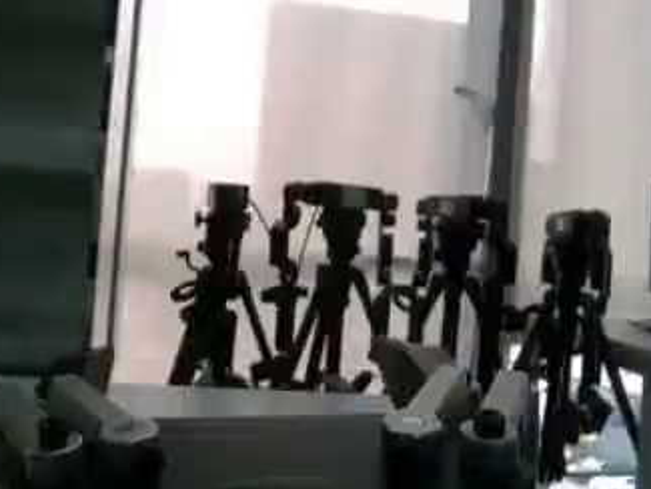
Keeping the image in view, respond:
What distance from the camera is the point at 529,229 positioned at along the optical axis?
1.999m

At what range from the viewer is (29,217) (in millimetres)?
1443

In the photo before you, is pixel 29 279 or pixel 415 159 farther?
pixel 415 159

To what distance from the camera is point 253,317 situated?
4.517 feet

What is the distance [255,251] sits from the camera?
168.4 centimetres

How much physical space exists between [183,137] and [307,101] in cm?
36.1

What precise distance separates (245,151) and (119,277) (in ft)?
1.562

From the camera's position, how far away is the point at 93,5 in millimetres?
1283

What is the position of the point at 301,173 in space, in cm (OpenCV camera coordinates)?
(-7.1, -19.3, 181.0)

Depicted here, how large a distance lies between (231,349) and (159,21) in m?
0.907

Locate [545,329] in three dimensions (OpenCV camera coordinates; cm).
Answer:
(46.8, 18.2, 151.8)

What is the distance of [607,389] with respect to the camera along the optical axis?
155.5cm

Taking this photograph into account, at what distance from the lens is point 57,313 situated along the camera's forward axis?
141.2 centimetres

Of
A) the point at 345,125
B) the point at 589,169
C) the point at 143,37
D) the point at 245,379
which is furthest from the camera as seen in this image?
the point at 589,169

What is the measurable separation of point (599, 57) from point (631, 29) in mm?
137

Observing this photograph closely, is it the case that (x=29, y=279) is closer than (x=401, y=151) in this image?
Yes

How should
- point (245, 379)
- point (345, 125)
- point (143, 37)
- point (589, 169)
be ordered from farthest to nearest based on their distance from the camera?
point (589, 169) → point (345, 125) → point (143, 37) → point (245, 379)

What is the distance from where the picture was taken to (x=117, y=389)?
2.378 ft

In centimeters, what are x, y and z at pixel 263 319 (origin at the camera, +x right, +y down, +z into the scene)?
(-13.3, 15.6, 138.7)

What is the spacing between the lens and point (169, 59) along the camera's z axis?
1.661m

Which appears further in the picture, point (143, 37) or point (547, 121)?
point (547, 121)

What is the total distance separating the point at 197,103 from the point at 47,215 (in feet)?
1.612

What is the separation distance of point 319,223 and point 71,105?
652 millimetres
